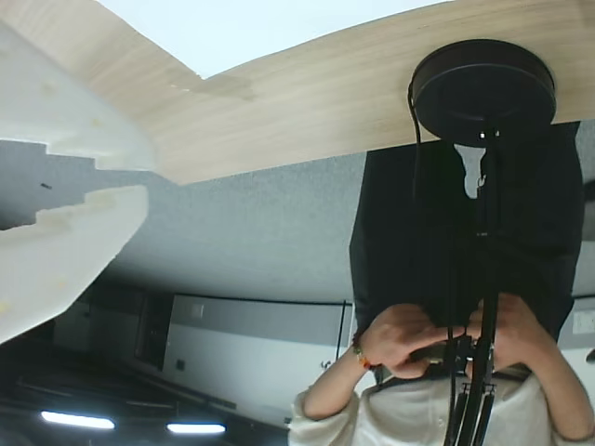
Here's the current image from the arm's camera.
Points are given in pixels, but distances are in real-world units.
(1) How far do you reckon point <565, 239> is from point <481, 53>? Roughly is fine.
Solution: Approximately 0.32 m.
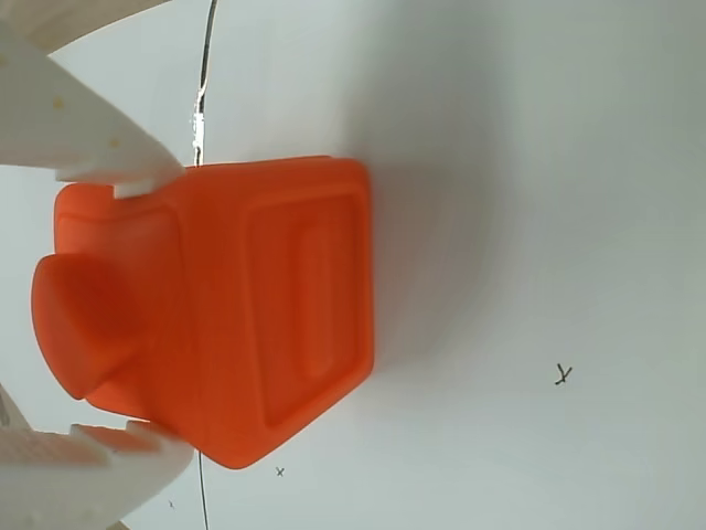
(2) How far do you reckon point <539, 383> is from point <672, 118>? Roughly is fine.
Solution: Approximately 0.09 m.
